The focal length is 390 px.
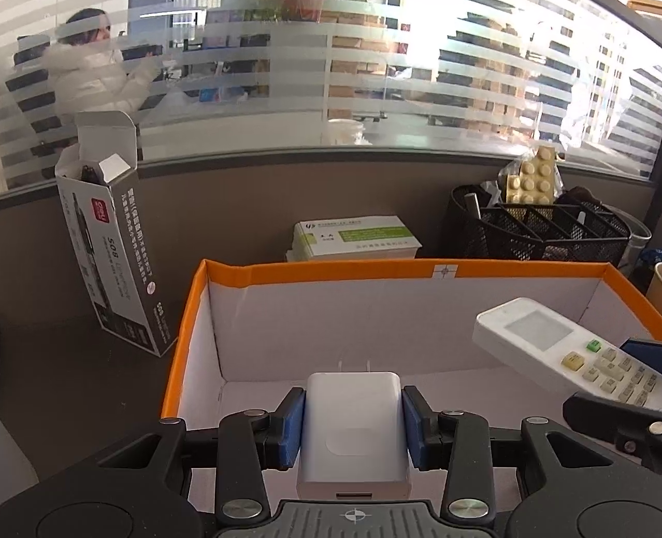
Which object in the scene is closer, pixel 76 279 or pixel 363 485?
pixel 363 485

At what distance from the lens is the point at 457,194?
0.33 meters

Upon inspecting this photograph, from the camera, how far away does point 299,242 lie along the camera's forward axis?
1.016ft

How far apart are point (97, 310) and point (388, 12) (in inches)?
13.23

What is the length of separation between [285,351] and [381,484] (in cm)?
15.3

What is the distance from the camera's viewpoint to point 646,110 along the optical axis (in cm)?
35.4

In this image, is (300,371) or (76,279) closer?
(300,371)

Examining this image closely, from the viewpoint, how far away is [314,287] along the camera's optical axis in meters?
0.22

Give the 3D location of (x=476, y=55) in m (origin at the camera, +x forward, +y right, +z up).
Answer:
(0.284, 0.122, 0.190)

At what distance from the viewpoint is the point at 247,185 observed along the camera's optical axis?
297mm

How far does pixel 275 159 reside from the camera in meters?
0.29

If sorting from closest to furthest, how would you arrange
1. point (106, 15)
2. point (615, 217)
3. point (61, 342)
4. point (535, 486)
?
point (535, 486)
point (106, 15)
point (61, 342)
point (615, 217)

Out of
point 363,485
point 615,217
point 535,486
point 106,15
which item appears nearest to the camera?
point 535,486

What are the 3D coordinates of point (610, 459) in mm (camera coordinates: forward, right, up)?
(58, 59, -39)

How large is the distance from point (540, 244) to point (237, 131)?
0.25 m

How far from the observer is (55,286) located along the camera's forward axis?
284 mm

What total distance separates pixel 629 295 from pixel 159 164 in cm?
36.0

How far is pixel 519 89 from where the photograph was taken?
1.020ft

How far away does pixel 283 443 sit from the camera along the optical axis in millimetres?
95

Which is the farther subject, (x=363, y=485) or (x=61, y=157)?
(x=61, y=157)

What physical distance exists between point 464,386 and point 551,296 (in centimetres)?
9.2

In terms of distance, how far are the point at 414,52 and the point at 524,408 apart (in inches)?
11.22

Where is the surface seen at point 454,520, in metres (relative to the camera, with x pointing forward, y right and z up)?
(0.052, 0.020, -0.042)
